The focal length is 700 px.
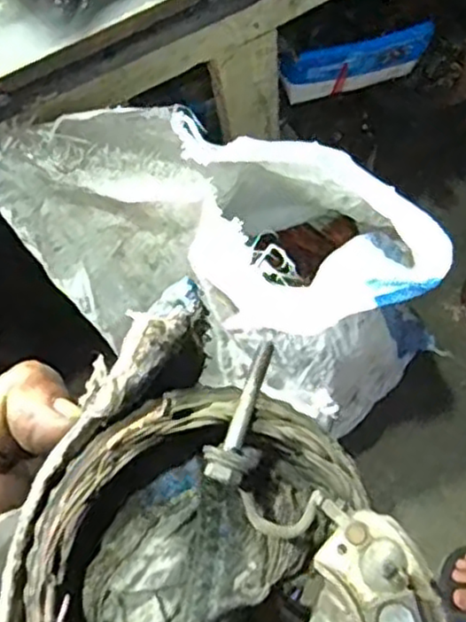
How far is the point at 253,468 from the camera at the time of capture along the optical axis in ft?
0.85

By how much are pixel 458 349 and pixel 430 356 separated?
0.183ft

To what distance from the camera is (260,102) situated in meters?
0.79

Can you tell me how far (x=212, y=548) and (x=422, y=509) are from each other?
1146 millimetres

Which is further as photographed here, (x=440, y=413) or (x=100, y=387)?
(x=440, y=413)

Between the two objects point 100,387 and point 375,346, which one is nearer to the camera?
point 100,387

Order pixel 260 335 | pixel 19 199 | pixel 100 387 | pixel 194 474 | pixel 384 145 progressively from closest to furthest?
pixel 100 387
pixel 194 474
pixel 19 199
pixel 260 335
pixel 384 145

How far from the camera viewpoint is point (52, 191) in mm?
644

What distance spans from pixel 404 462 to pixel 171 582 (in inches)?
45.73

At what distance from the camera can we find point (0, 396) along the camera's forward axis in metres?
0.24

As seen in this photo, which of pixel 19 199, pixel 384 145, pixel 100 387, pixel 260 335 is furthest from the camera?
pixel 384 145

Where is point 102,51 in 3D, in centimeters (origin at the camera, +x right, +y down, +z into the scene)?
(-10.6, -21.0, 55.2)

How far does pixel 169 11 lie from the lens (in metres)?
0.55

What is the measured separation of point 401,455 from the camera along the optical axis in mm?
1335

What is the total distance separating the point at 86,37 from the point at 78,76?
4.4 cm

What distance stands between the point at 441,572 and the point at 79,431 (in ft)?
3.75

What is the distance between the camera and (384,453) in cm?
134.5

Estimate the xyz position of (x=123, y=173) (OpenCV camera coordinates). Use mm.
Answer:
(-103, -130, 654)

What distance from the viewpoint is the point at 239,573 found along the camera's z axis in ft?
0.80

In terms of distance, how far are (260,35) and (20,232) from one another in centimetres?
29.7

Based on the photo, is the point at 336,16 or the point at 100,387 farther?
the point at 336,16

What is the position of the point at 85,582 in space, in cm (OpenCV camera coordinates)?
(-4.4, 8.1, 22.8)

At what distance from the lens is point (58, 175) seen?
630 mm
